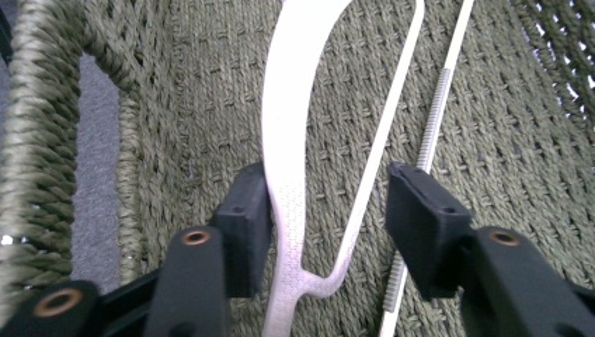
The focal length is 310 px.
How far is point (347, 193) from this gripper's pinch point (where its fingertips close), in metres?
0.068

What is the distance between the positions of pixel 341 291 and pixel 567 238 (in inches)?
5.30

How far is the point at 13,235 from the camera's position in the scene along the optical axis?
5.7 cm

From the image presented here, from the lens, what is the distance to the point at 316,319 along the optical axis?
0.159m

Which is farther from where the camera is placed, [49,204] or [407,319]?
[407,319]

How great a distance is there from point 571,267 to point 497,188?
2.19 inches

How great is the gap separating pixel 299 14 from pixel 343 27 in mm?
163

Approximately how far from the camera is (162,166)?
0.145 metres

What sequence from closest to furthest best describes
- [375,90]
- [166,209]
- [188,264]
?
[188,264], [166,209], [375,90]

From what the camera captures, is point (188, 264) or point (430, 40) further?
point (430, 40)

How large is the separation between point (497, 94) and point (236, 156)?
0.176m

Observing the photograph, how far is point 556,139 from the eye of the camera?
19.3 cm

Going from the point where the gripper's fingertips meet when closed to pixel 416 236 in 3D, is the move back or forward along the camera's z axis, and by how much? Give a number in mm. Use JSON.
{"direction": "back", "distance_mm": 33}

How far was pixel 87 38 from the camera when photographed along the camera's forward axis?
9.5cm

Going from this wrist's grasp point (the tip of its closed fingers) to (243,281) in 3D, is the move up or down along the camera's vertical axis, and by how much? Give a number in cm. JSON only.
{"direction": "down", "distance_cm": 2.1}

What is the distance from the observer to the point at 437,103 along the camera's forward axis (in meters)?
0.196

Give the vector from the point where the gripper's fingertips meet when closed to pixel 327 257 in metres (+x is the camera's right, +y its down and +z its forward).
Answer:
(0.007, 0.042, 0.055)

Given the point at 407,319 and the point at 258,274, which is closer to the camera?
the point at 258,274

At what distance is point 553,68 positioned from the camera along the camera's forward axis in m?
0.206

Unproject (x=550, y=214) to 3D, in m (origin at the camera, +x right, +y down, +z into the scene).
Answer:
(0.149, 0.027, 0.178)

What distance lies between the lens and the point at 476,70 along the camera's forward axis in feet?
0.680

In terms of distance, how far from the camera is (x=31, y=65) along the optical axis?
68 millimetres

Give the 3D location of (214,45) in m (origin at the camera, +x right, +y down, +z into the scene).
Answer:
(-0.058, -0.084, 0.208)

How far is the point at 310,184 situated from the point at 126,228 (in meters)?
0.101

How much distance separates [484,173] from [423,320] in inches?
3.73

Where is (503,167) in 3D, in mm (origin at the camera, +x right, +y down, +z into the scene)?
(126, 0, 186)

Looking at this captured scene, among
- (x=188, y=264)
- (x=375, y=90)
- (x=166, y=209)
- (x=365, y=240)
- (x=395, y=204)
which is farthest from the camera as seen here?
(x=375, y=90)
